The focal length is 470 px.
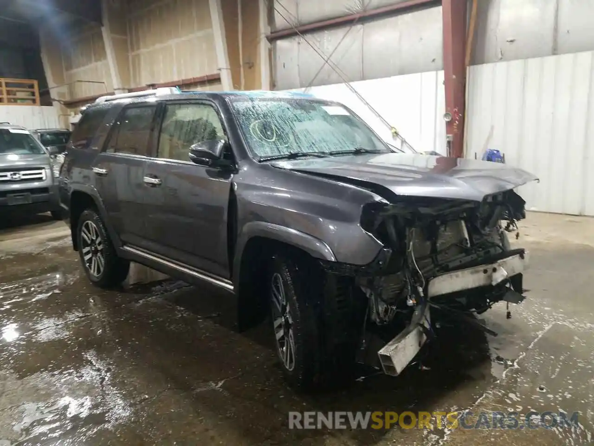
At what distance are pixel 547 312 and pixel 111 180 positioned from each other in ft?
12.1

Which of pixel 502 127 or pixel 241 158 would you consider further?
pixel 502 127

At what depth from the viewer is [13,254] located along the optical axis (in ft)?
20.1

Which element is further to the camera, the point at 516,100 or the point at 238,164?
the point at 516,100

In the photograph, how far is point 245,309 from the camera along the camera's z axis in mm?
2875

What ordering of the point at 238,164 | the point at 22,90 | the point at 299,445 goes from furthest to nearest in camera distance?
the point at 22,90 → the point at 238,164 → the point at 299,445

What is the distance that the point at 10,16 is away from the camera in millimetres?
18078

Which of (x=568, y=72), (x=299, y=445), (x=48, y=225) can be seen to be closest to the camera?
(x=299, y=445)

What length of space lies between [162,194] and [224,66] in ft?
30.0

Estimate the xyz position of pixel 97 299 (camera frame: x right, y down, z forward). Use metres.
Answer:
(-1.81, 0.70, 4.27)

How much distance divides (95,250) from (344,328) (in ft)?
9.87

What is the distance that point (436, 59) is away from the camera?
27.4 feet

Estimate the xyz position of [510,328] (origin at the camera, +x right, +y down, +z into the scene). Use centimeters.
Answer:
(154, 76, 338)

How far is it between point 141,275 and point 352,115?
280cm

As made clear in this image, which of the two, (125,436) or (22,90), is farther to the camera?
(22,90)

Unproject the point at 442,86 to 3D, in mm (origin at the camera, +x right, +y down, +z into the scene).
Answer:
(2505, -2353, 8078)

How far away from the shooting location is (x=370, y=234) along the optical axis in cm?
215

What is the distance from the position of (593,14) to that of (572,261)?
13.2 feet

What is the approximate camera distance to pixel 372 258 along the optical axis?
212cm

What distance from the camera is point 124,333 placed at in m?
3.52

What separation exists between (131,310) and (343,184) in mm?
2513

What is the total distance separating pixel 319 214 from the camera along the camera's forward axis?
2299 mm

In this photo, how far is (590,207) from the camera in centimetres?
702
